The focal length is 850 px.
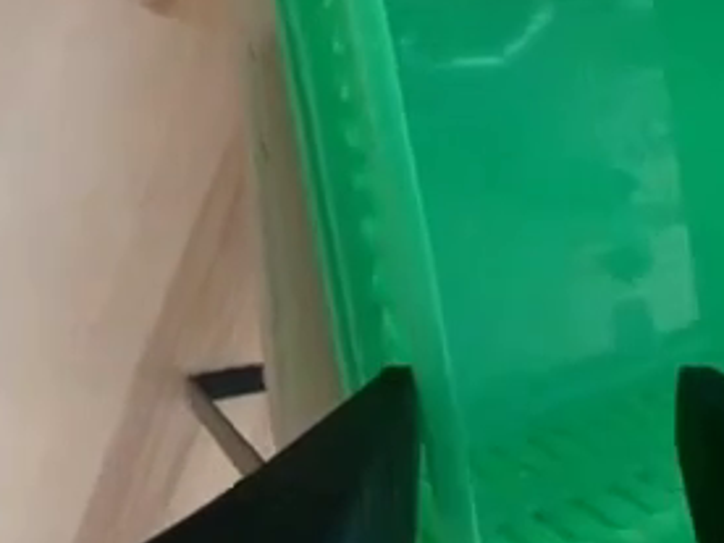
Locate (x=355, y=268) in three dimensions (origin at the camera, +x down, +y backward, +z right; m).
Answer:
(0.000, -0.135, 0.000)

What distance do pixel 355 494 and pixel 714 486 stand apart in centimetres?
4.3

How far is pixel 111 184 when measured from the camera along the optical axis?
312 millimetres

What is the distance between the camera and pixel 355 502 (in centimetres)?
7.1

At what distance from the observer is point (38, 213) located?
305 mm

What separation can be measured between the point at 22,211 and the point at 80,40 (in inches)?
2.43

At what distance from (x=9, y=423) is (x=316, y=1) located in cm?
22.4

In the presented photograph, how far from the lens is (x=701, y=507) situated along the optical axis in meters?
0.092

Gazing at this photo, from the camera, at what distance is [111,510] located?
1.034ft

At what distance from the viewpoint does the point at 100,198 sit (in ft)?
1.020

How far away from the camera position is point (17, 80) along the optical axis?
302mm

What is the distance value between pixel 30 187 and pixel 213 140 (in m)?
0.063

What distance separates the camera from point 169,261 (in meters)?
0.318

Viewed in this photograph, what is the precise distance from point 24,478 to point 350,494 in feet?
0.869

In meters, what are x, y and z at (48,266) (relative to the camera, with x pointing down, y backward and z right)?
(-0.002, -0.307, -0.105)

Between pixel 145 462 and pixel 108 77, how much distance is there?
0.137 m

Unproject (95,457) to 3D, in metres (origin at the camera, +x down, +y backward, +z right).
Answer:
(0.065, -0.313, -0.091)

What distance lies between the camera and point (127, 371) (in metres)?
0.315
